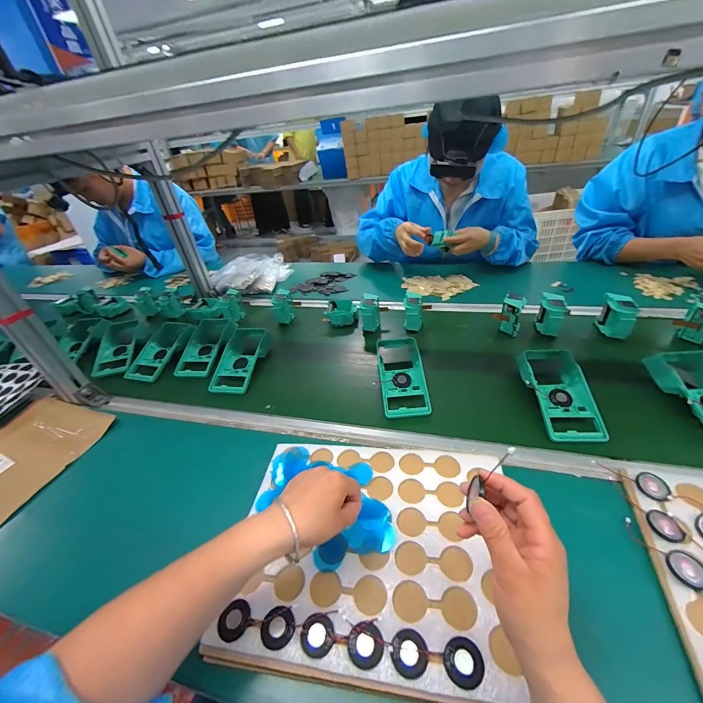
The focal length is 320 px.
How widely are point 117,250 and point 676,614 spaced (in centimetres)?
166.2

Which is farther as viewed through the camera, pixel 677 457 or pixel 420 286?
pixel 420 286

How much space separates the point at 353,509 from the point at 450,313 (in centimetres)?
55.5

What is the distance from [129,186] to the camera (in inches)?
47.27

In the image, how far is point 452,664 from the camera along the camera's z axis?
29.1 centimetres

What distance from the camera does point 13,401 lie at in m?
0.683

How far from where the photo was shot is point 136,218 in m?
1.274

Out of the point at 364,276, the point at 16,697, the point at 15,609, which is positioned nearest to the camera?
the point at 16,697

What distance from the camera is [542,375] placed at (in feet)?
2.038

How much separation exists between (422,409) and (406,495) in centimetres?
17.7

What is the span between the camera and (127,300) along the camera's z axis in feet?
3.667

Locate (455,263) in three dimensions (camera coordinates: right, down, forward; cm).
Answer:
(34.5, -29.1, 107.4)

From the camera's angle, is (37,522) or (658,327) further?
(658,327)

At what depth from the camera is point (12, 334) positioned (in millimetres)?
601

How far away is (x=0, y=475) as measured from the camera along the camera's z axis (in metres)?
0.562

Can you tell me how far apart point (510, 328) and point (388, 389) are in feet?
1.093

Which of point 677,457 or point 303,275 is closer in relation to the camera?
point 677,457

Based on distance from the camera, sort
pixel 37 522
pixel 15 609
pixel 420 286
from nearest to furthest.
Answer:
1. pixel 15 609
2. pixel 37 522
3. pixel 420 286

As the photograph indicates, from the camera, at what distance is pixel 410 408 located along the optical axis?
57.3 centimetres

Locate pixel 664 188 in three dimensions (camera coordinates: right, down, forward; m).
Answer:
(0.823, -0.429, 0.854)

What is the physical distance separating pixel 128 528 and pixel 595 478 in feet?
2.271

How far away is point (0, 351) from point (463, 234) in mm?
1336

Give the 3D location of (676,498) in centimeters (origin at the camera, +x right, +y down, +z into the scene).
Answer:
(39.8, 17.9, 39.7)
